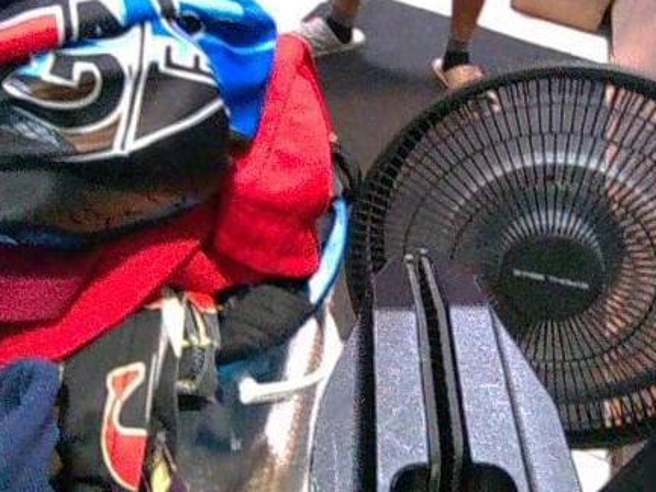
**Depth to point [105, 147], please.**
Approx. 10 in

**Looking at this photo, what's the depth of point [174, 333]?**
Approx. 12 in

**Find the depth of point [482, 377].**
Approx. 3 in

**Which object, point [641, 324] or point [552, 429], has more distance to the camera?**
Point [641, 324]

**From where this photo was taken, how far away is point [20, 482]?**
Approx. 9 in

